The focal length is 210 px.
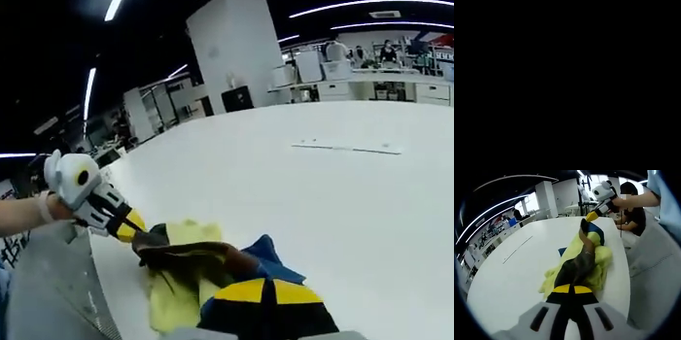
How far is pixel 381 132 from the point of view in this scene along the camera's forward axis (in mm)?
443

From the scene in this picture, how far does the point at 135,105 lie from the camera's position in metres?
5.533

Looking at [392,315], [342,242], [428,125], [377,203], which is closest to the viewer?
[392,315]

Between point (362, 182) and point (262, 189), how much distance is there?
0.191 meters

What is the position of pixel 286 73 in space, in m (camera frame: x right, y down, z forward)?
(0.711, -1.266, 2.360)

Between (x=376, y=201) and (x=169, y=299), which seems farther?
(x=376, y=201)

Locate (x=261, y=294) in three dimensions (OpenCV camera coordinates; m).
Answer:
(0.014, 0.056, 0.080)

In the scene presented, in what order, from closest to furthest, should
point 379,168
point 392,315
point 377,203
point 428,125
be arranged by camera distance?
point 392,315 → point 377,203 → point 379,168 → point 428,125

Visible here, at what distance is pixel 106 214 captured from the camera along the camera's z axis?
0.902 feet

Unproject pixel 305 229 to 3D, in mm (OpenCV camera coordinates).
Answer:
(108, 83, 260)

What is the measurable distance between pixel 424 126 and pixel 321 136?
0.349m

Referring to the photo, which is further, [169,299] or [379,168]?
[379,168]

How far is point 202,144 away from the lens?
90.0cm

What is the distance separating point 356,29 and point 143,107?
22.198 ft

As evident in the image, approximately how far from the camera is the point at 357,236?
0.211m

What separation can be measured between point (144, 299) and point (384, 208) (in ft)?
1.237

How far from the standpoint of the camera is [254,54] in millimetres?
2712

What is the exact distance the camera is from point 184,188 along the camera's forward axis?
53.4 cm

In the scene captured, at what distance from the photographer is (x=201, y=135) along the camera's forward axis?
42.77 inches

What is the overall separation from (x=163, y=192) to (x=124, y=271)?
11.10 inches

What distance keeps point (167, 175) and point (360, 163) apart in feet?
1.903

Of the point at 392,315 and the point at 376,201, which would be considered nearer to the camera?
the point at 392,315

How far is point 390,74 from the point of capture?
6.561 ft
